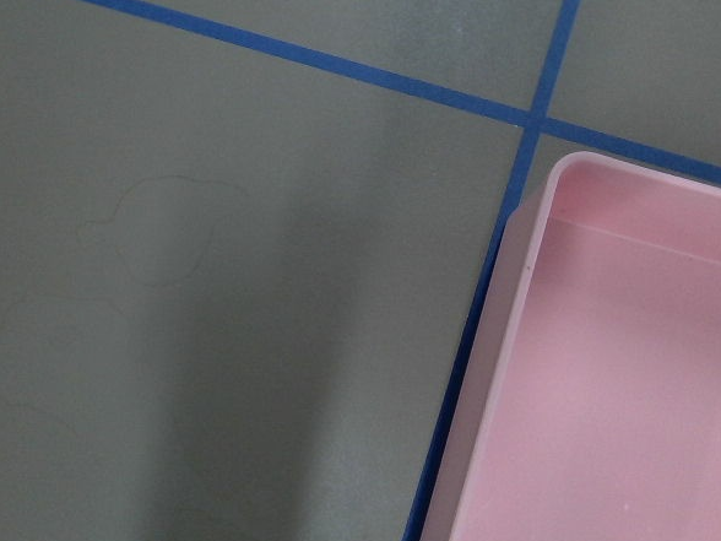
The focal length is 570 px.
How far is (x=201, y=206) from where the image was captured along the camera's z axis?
34.0cm

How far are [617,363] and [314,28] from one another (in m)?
0.269

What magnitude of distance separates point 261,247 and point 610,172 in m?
0.194

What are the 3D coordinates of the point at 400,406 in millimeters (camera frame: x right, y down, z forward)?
(23, 80, 336)

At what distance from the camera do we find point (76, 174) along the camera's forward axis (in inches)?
13.46

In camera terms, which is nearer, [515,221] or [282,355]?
[515,221]

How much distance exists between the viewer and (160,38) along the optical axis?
34.3cm

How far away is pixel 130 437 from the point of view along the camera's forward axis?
33.8cm

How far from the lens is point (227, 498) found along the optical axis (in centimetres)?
33.7

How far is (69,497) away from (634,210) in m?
0.357

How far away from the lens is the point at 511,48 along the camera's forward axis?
1.116 ft

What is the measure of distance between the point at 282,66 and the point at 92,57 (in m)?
0.117

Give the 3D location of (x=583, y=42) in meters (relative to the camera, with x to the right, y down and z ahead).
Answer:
(0.133, -0.137, 0.340)

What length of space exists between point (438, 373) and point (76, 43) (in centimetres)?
29.8

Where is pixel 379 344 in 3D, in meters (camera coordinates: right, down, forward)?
(0.011, 0.044, 0.337)

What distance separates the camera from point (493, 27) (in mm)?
341

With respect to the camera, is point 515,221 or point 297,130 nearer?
point 515,221

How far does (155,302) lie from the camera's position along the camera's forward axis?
34.0 cm

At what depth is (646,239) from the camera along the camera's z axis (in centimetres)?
33.0

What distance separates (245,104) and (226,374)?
0.163 meters

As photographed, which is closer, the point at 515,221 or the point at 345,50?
the point at 515,221
